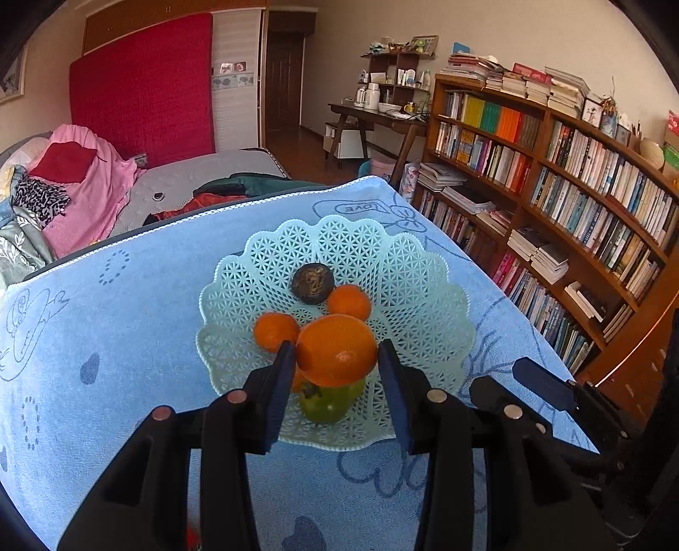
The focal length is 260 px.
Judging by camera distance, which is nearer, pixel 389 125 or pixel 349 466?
pixel 349 466

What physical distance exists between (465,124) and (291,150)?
8.478 ft

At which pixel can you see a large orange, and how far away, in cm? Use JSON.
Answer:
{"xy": [338, 350], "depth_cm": 11.2}

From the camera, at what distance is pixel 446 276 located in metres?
0.22

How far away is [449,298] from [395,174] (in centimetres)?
166.3

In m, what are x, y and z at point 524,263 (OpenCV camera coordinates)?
(0.973, -0.087, 1.100)

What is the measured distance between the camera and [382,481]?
0.480 feet

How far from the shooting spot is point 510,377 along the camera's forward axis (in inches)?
8.18

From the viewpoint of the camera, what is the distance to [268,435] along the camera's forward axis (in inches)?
2.72

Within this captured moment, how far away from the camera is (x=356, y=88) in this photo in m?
2.48

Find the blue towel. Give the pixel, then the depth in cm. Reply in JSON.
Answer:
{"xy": [127, 322], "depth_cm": 21.4}

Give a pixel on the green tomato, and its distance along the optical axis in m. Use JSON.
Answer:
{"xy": [327, 399], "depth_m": 0.149}

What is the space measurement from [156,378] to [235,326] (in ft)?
0.31

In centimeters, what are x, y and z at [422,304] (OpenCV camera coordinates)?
(8.0, 2.3, 23.6)

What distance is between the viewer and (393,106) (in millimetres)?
1619

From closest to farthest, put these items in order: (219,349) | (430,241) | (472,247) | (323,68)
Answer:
(219,349) → (430,241) → (472,247) → (323,68)

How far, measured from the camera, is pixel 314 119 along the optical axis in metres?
3.84

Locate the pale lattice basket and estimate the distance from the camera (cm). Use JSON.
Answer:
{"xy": [425, 271], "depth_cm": 24.1}

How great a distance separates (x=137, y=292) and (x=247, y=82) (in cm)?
327.2

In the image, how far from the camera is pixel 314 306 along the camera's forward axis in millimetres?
255

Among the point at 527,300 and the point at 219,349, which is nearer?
the point at 219,349
